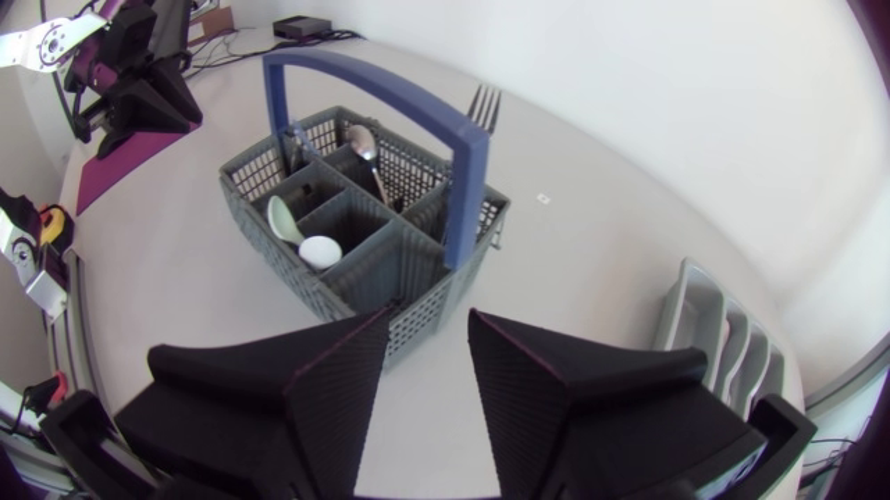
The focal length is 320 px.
To grasp the white spoon at <320, 250>, what opening width is needed? [millimeters] No need to be exact.
Answer: 24
What depth would a depth sensor at the camera report for the white spoon at <320, 250>? [millimeters] No need to be exact.
Answer: 189
